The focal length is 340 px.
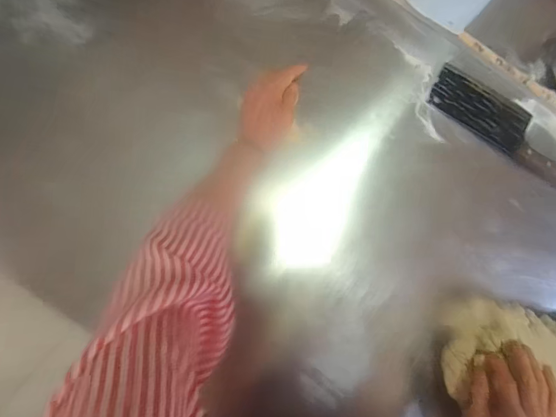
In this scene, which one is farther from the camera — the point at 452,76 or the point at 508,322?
the point at 452,76

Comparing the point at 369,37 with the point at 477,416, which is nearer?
the point at 477,416

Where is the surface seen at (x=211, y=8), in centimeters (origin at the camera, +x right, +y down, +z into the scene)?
(-9.2, -29.2, 50.7)

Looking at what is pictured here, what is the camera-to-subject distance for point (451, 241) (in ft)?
1.654

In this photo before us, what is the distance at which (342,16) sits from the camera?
0.512 m

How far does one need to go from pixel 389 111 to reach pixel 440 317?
332 millimetres

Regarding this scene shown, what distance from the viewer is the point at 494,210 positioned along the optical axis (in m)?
0.497

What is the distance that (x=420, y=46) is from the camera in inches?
20.23

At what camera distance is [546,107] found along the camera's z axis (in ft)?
1.697

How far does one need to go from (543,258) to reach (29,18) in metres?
0.836

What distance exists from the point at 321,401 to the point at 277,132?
373mm

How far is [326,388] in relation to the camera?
47.8cm

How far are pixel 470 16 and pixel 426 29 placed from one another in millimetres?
86

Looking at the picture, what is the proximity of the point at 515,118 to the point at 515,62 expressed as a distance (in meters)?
0.113

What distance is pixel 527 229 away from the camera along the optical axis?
499 millimetres

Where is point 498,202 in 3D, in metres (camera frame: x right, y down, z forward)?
(0.355, -0.009, 0.497)

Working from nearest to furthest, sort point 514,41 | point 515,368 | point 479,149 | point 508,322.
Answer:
point 515,368 → point 508,322 → point 479,149 → point 514,41

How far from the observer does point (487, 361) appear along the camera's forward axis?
0.411 m

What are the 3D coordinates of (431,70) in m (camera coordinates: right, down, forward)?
(0.249, -0.224, 0.513)

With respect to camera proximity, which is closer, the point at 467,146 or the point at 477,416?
the point at 477,416

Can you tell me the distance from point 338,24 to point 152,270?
0.445m

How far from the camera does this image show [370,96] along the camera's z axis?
0.538 metres

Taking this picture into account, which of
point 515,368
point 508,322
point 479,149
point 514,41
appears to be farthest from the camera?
point 514,41
